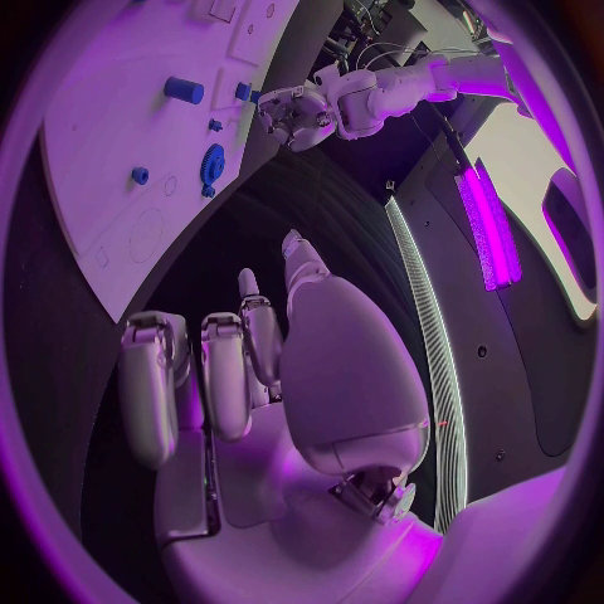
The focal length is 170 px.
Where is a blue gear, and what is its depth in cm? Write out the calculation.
Pixel: (213, 164)
Edge pixels: (203, 194), (220, 145)
Apparent size = sqrt((220 - 203)^2 + (194 - 145)^2) = 52 px
Physical size ≈ 7.5 cm
Depth = focal length * physical size / apparent size = 170 * 7.5 / 52 = 24.5 cm
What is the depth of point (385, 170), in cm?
244.9
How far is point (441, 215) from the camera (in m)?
1.570
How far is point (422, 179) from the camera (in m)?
2.063
